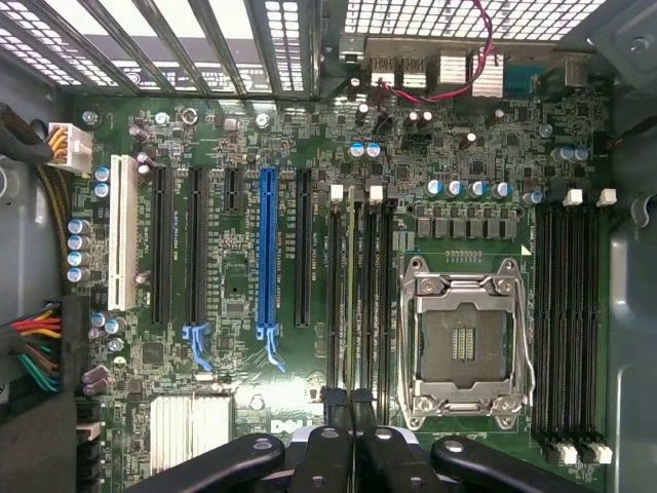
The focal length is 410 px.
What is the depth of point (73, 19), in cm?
15.9
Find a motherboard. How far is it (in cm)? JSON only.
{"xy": [281, 252], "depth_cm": 23.8}
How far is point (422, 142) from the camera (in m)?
0.23
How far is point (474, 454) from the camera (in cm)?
8.9
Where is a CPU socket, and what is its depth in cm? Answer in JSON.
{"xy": [464, 344], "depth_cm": 23.9}
